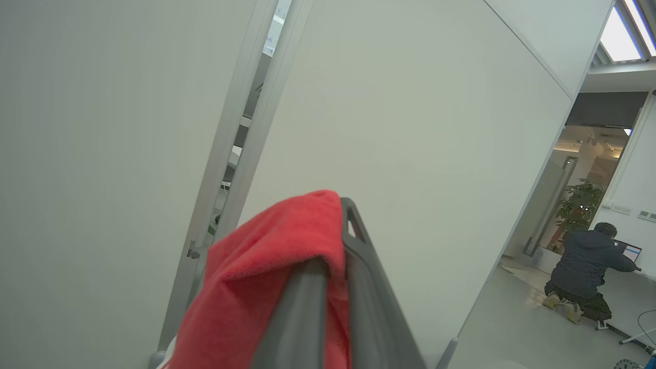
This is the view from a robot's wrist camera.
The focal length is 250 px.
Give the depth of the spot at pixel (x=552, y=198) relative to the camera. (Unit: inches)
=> The spot at pixel (x=552, y=198) sits about 147.6 in away.
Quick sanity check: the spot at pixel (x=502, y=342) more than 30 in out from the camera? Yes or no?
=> yes
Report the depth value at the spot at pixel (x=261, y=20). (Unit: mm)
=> The depth is 438 mm.
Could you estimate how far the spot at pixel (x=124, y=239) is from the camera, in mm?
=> Looks like 456 mm.
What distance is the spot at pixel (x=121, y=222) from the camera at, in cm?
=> Close to 44.6 cm.
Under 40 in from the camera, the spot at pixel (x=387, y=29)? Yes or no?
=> yes
